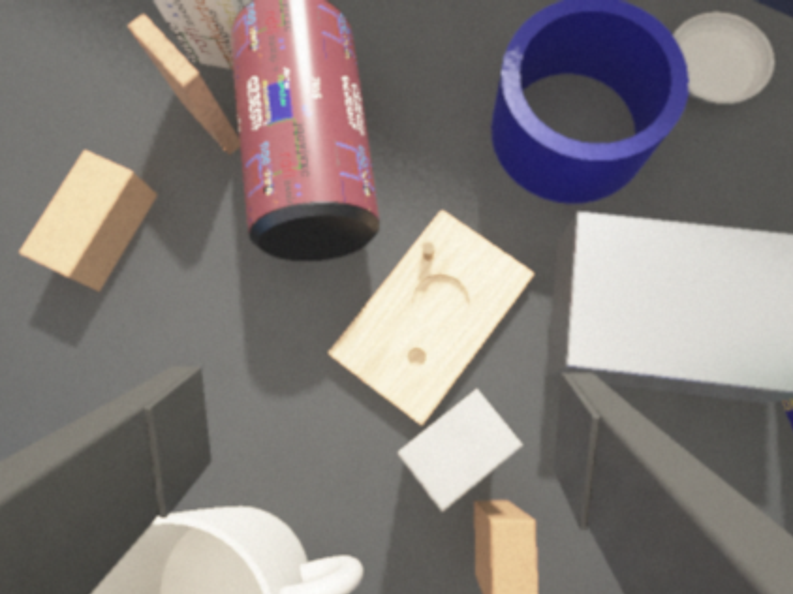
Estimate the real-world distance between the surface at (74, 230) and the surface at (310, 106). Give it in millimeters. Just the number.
145
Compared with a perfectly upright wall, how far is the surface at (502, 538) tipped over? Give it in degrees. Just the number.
88
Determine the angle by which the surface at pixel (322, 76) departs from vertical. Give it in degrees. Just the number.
60
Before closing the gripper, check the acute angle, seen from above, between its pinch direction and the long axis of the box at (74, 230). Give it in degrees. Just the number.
66
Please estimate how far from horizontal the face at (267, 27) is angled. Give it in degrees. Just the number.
12
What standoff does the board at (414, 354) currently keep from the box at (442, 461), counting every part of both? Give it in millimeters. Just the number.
5
